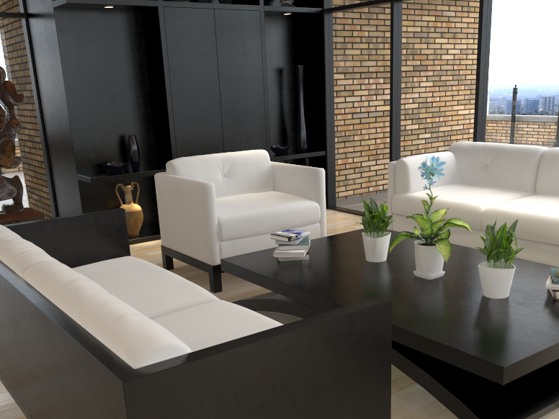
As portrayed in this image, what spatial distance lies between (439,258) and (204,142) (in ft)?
11.1

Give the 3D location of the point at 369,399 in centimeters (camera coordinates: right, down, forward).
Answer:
(26, 55, 180)

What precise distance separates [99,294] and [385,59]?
16.1 ft

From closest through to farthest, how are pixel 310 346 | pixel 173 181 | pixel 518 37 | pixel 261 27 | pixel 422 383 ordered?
pixel 310 346 < pixel 422 383 < pixel 173 181 < pixel 518 37 < pixel 261 27

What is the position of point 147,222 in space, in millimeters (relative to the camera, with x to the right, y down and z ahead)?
(-1285, 135, 6266)

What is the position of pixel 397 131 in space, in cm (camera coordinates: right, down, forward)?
(112, -74, 614)

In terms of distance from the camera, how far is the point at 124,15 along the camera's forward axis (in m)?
5.92

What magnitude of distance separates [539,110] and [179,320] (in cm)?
363

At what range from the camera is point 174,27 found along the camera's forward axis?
5.83 meters

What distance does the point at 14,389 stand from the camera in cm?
248

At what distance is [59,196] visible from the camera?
6.41 m

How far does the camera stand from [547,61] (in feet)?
15.7

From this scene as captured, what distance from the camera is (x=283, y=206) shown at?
14.9 feet

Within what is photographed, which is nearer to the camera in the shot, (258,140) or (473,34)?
(473,34)

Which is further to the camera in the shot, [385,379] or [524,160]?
[524,160]

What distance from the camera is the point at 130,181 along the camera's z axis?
6.13 meters

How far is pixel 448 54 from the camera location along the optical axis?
5541 millimetres

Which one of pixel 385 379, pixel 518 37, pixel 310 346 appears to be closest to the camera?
pixel 310 346

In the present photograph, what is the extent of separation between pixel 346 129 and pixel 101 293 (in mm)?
5192

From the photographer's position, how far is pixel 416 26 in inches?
228

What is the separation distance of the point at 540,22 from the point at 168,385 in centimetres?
440

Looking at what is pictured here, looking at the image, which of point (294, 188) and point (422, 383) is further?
point (294, 188)

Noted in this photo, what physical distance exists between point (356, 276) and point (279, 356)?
184 centimetres
